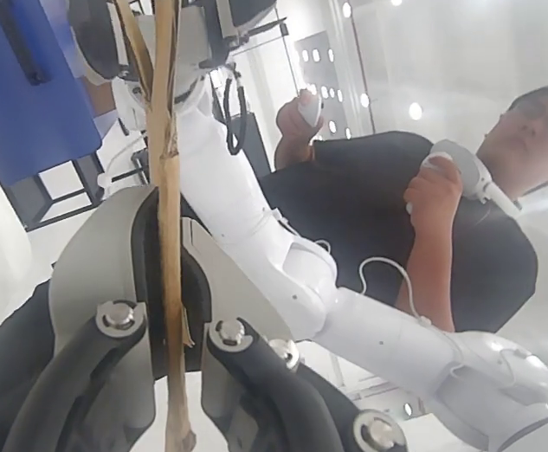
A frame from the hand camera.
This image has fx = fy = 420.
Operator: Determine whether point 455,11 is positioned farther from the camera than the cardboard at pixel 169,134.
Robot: yes
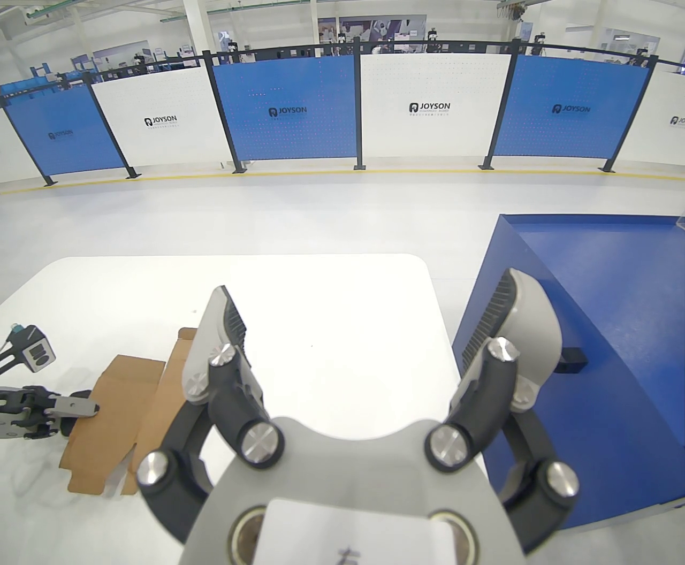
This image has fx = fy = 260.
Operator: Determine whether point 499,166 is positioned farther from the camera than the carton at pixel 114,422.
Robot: yes
